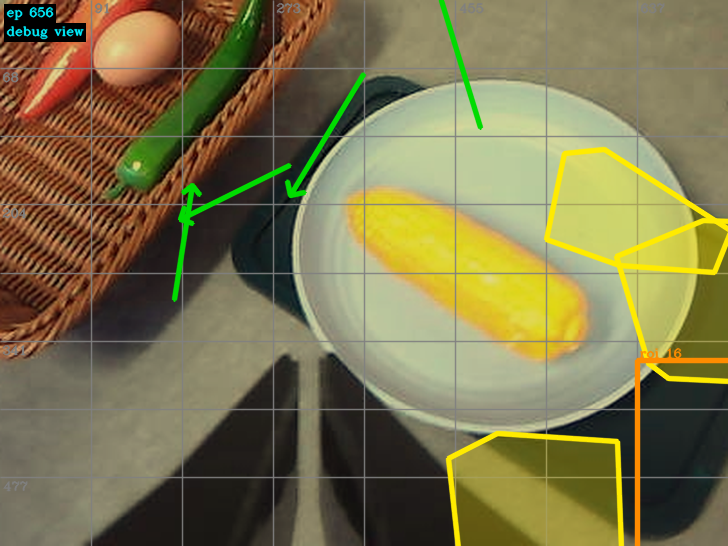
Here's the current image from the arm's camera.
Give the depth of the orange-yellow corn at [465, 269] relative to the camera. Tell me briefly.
About 388 mm from the camera.
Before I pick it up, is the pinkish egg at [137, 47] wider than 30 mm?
Yes
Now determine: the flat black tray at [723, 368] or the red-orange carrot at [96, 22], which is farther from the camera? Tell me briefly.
The red-orange carrot is more distant.
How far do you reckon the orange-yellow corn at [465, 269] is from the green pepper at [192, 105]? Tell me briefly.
Best guess: 196 mm.
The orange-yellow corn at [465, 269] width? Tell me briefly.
About 43 mm.
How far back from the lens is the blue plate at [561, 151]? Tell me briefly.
Somewhere near 452 mm.
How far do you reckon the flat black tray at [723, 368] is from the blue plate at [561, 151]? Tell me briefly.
I'd say 136 mm.
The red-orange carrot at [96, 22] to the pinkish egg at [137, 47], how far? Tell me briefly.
approx 38 mm
